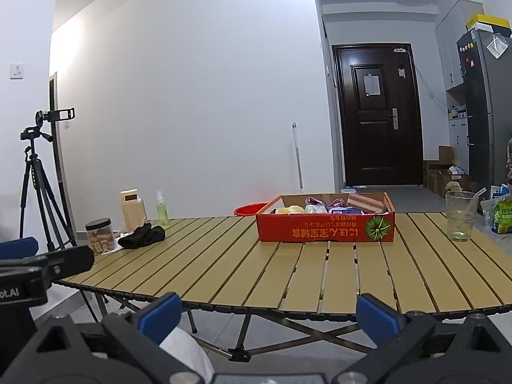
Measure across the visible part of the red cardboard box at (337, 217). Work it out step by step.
Real size ≈ 32.3 cm
Edge pixels: (256, 217), (394, 217)
Apparent size = 394 - 256 = 138 px
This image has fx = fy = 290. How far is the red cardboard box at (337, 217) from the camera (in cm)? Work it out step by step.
Distance = focal length · real size / apparent size = 290 · 32.3 / 138 = 67.9 cm
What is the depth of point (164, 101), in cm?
208.9
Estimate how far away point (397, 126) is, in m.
3.702
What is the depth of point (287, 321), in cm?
50.4
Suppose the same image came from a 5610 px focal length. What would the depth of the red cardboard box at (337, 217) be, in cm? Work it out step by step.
Distance = focal length · real size / apparent size = 5610 · 32.3 / 138 = 1313.1 cm
